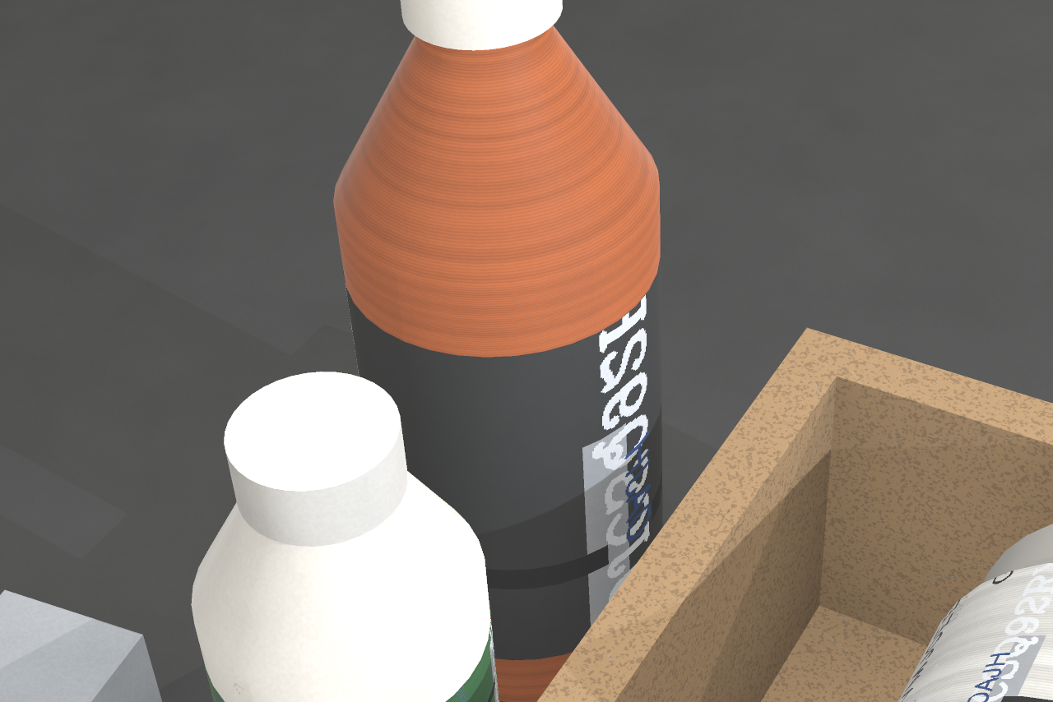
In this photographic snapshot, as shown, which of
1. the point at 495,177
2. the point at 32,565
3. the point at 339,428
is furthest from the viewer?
the point at 32,565

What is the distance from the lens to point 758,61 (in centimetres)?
62.6

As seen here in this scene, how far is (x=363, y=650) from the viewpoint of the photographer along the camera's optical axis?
1.010ft

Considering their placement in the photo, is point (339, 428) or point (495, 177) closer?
point (339, 428)

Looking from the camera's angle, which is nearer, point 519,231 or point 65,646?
point 519,231

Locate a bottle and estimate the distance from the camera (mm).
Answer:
(338,561), 305 mm

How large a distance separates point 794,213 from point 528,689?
8.10 inches

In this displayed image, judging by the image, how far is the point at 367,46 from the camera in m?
0.648

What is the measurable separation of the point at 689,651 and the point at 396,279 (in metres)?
0.091

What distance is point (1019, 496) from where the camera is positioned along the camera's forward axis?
37.4cm

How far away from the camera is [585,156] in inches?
13.32

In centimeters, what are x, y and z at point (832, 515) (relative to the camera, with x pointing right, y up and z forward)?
(6.9, -3.7, 40.7)

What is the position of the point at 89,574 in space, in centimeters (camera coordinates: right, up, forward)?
(-11.0, -5.6, 45.4)

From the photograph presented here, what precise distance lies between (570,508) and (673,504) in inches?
3.55

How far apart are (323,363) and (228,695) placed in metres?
0.200

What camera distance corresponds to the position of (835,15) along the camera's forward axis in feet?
2.124

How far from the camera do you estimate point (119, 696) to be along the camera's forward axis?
392 mm

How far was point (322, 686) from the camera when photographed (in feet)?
1.011
